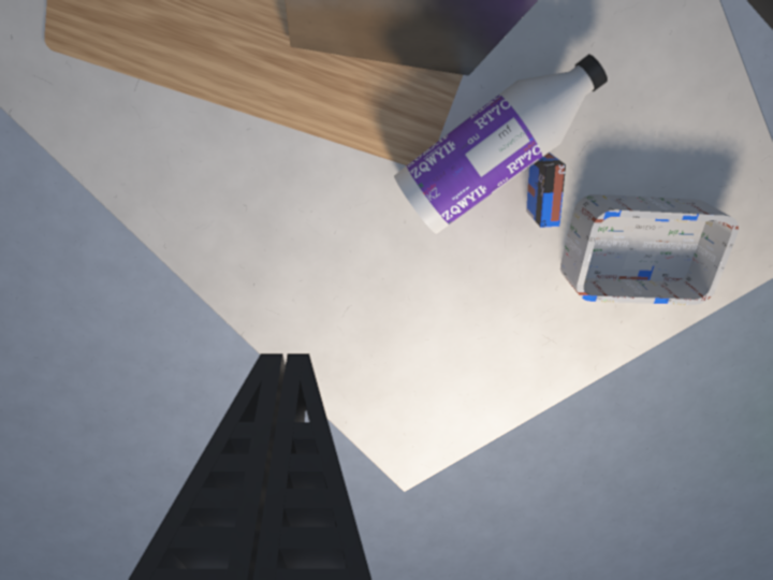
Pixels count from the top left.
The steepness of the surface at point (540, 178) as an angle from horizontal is 88 deg.
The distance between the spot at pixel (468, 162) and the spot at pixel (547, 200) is 9.6 cm.
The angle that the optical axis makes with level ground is 62 deg.
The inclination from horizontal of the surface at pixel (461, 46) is 67 deg.
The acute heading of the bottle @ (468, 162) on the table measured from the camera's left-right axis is 37 deg.
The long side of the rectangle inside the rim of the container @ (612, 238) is 14.2 cm.
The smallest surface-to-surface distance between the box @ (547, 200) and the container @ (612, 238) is 3.3 cm.
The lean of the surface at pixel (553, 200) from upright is 90 deg.
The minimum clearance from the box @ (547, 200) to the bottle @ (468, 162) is 0.7 cm.
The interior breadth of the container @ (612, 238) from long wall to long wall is 8.9 cm.
